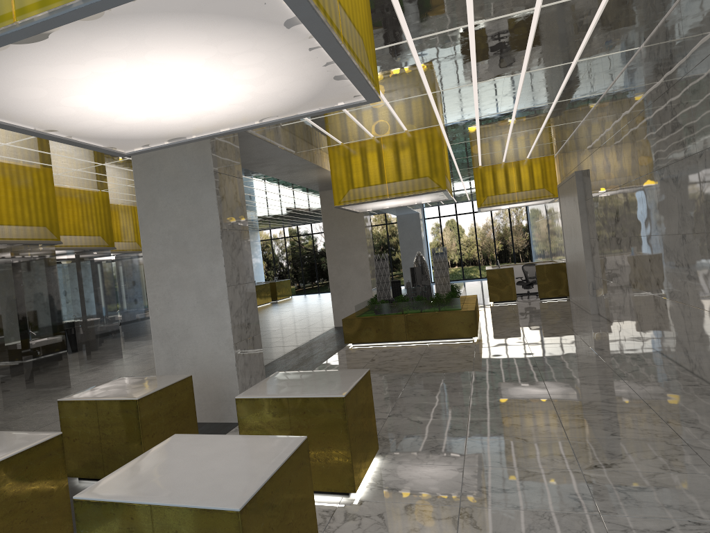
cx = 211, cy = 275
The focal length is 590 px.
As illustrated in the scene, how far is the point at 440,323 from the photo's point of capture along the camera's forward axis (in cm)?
1650

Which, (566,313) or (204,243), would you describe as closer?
(204,243)

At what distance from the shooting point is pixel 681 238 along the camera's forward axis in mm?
9983

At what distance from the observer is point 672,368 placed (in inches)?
418

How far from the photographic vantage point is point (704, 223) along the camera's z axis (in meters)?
8.87

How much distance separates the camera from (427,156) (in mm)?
16119

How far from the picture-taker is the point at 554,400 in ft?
31.0

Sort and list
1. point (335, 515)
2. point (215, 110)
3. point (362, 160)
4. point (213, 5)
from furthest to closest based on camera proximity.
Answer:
point (362, 160) → point (335, 515) → point (215, 110) → point (213, 5)

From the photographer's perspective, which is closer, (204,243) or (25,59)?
(25,59)

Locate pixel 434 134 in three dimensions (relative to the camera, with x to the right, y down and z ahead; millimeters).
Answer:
(6052, -3799, 16009)

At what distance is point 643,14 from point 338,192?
865 cm

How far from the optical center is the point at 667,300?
1118 centimetres

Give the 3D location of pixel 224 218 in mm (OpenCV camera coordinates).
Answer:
(247, -997, 10442)

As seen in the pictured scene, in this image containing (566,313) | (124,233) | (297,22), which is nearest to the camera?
(297,22)

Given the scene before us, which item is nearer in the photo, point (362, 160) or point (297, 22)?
point (297, 22)

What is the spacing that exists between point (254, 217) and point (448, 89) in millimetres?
25521

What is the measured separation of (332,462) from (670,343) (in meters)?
8.89

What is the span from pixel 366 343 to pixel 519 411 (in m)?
8.73

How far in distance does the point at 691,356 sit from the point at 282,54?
33.1ft

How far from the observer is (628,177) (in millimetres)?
13004

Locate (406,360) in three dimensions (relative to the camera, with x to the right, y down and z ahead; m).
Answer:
(4.73, 2.06, 14.36)

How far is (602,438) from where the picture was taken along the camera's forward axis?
7.48m

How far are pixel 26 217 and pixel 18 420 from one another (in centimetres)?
509
